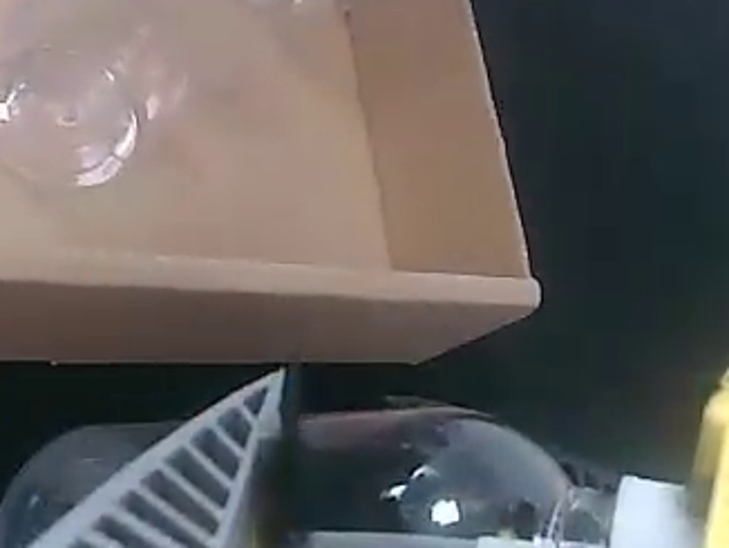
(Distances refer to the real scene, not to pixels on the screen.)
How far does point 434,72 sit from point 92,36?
94 mm

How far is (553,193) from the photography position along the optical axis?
356 millimetres

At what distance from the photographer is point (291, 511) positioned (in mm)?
123

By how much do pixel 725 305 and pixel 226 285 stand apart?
9.74 inches

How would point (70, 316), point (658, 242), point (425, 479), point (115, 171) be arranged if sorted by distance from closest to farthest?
point (425, 479)
point (70, 316)
point (115, 171)
point (658, 242)

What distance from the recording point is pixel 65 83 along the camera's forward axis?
259 millimetres

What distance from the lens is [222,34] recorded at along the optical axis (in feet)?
0.971

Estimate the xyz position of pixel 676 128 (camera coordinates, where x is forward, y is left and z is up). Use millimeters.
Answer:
(419, -131, 61)

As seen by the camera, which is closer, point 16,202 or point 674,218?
point 16,202

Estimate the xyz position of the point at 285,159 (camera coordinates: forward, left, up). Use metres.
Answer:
(0.290, 0.023, 0.033)

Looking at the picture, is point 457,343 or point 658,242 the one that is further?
point 658,242

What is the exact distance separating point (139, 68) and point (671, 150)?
231 millimetres

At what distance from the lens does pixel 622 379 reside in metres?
0.337

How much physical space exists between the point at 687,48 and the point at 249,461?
39.5 centimetres

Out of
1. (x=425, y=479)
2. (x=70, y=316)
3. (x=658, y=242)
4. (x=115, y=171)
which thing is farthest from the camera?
(x=658, y=242)

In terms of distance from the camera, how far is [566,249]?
0.347m

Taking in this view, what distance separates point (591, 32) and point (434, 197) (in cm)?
16.4

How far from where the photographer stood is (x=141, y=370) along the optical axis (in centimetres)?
24.0

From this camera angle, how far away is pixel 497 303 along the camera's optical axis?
0.249 meters

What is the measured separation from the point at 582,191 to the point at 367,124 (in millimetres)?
97

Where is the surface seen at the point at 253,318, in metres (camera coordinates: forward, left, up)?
(0.223, 0.024, -0.010)

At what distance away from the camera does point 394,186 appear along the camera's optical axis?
0.299 metres

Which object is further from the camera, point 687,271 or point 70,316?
point 687,271
